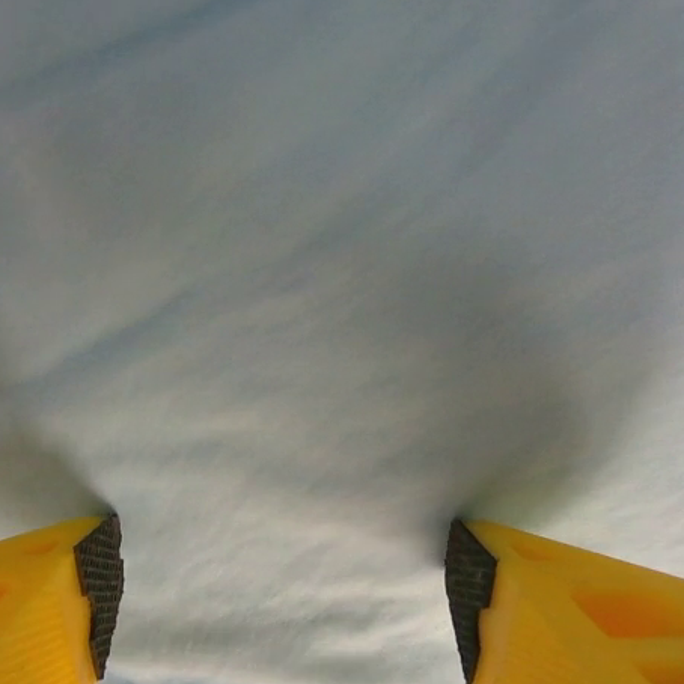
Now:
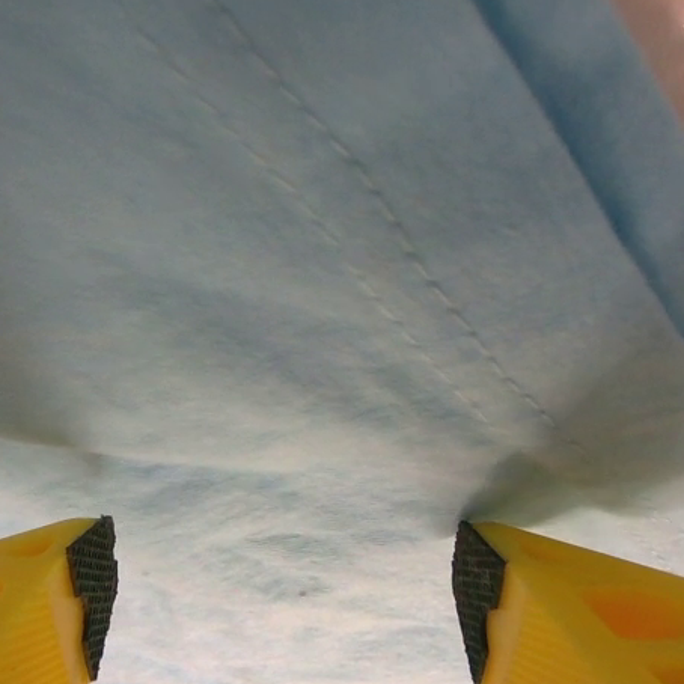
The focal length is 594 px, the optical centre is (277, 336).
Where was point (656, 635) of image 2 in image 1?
on the gripper
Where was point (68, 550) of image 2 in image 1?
on the gripper
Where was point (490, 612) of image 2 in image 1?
on the gripper
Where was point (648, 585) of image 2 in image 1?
on the gripper
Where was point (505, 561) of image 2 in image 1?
on the gripper
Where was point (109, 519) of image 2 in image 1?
on the gripper
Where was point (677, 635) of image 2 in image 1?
on the gripper
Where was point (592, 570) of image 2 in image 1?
on the gripper
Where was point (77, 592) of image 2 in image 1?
on the gripper
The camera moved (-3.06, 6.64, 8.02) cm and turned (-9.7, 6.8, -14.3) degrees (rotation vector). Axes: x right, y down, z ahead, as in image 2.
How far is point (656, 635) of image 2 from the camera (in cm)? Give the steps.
In image 1: it moves with the camera, so can't triangulate
Depth by eye ≈ 6.7 cm
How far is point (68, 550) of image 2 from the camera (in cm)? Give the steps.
In image 1: it moves with the camera, so can't triangulate
Depth by eye ≈ 7.7 cm
